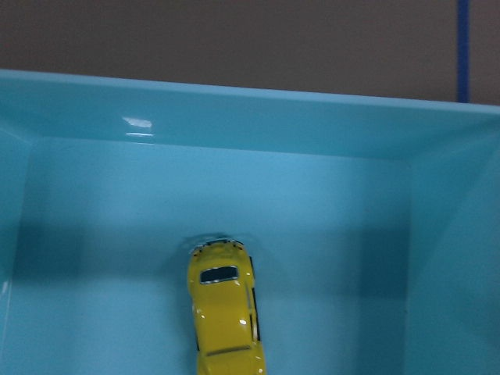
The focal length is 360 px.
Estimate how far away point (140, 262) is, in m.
0.273
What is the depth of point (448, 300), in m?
0.234
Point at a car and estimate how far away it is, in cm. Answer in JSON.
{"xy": [221, 279], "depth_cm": 23.9}
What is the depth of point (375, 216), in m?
0.281
